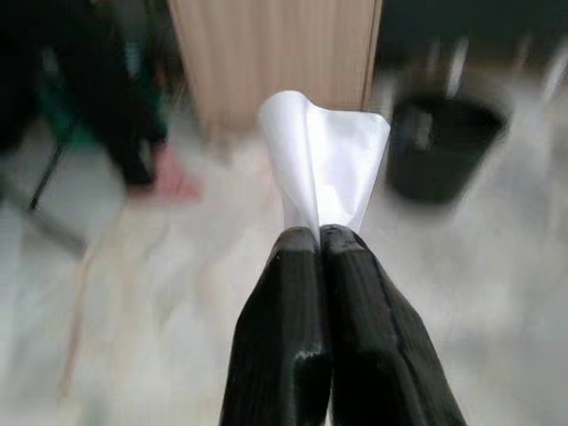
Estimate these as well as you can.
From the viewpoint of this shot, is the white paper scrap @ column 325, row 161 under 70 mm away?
No
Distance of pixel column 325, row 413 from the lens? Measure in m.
Roughly 0.063 m
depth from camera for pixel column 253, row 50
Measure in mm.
Roughly 1027 mm
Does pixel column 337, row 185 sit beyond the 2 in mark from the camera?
Yes
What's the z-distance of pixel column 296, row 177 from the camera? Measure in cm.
Roughly 10.8 cm
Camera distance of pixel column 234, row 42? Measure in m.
Roughly 1.006 m
